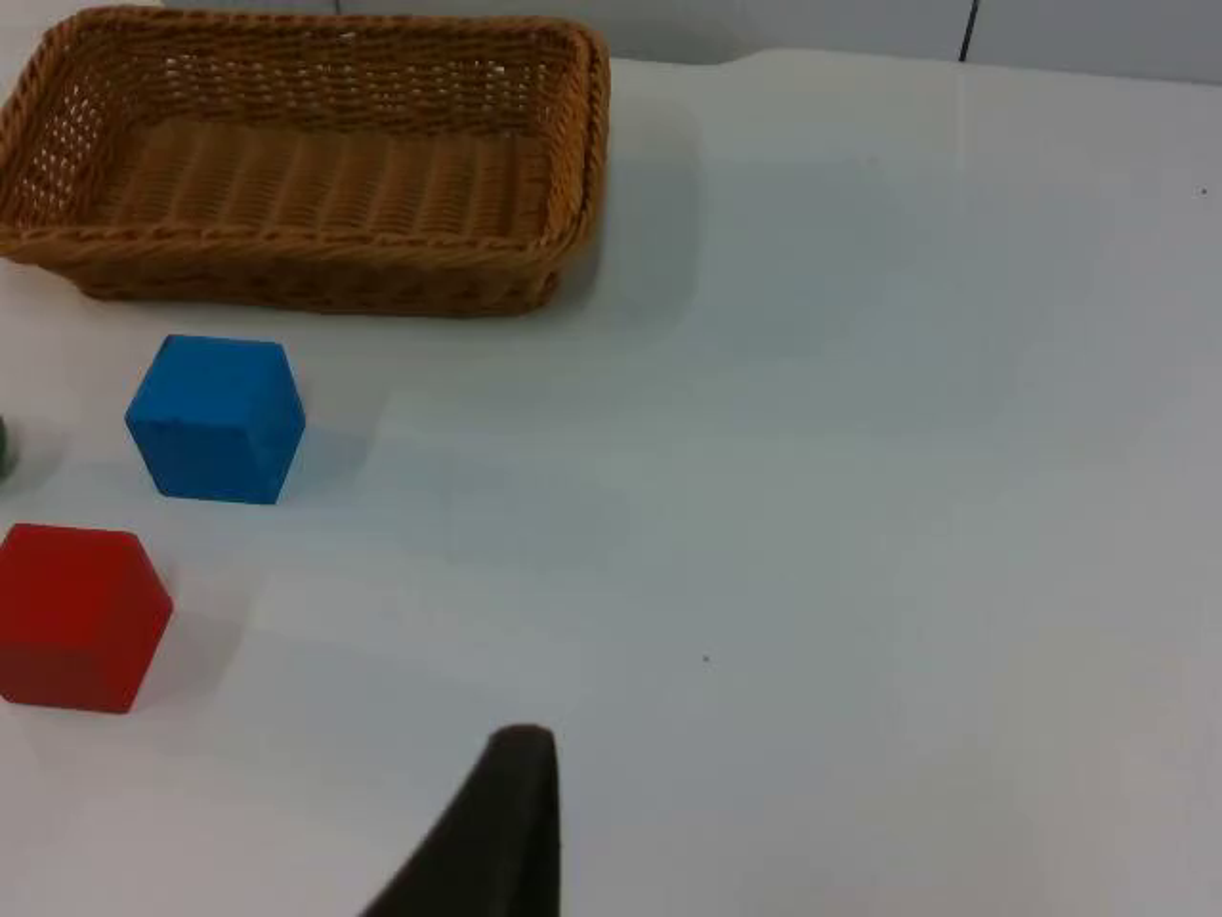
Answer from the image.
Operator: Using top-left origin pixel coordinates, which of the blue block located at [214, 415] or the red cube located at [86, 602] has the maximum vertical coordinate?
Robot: the red cube
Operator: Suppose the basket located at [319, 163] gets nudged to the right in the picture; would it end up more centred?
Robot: yes
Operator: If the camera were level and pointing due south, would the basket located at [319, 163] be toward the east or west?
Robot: east
